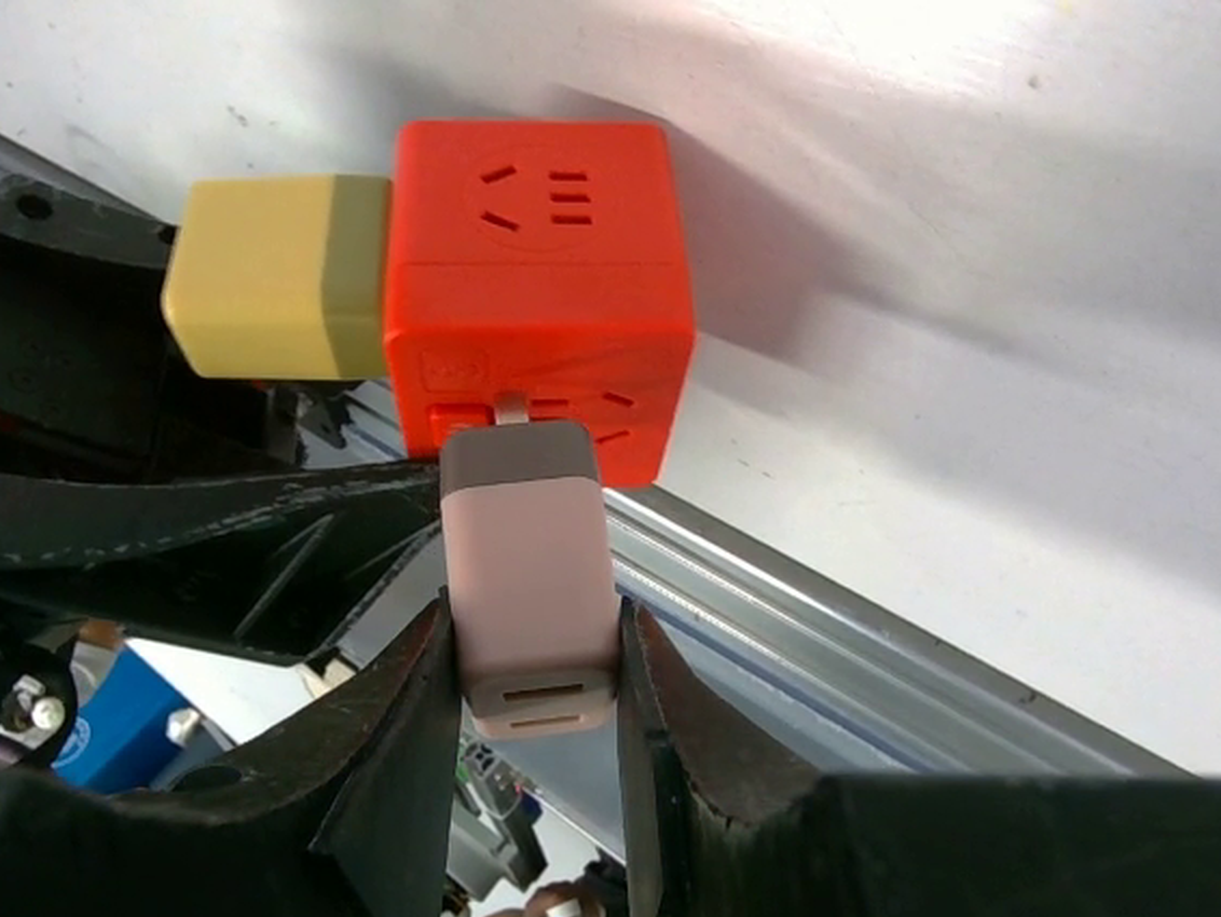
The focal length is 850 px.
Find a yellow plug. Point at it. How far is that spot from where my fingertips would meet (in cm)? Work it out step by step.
Where the fingertips would meet: at (540, 619), depth ≈ 14.9 cm
Yellow plug: at (279, 259), depth ≈ 17.1 cm
Ahead = object depth − fingertip depth = 17.1 − 14.9 = 2.2 cm
Right of the fingertips ≈ -5.4 cm
Down from the fingertips ≈ -7.0 cm
Straight-line distance = √(ahead² + right² + down²) = √(2.2² + (-5.4)² + (-7.0)²) = 9.1 cm
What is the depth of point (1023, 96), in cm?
13.7
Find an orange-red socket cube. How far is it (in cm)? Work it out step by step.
Position in the image: (538, 264)
Edge pixels: (387, 299), (691, 306)
Apparent span = √((691 − 387)² + (306 − 299)²) = 304 px
Actual span ≈ 5.7 cm
Distance = focal length × actual span / apparent span = 850 × 5.7 / 304 = 15.9 cm
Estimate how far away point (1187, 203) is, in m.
0.133
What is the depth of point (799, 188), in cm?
17.6
